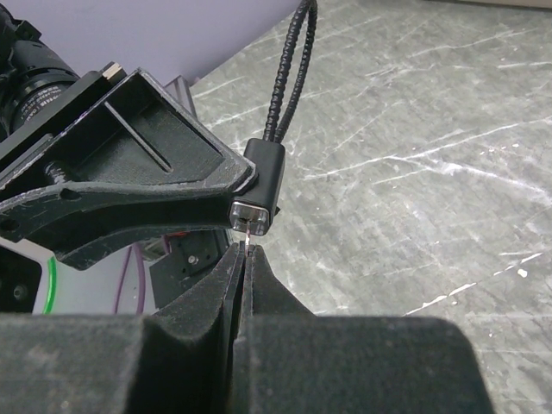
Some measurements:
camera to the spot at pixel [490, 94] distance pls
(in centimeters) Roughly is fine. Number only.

41

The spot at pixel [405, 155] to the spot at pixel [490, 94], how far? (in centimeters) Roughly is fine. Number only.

11

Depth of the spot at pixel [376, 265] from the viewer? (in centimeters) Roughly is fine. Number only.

39

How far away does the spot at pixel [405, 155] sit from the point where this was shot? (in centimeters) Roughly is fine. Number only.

42

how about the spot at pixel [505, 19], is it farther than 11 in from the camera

Yes.

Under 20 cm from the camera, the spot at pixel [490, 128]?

No.

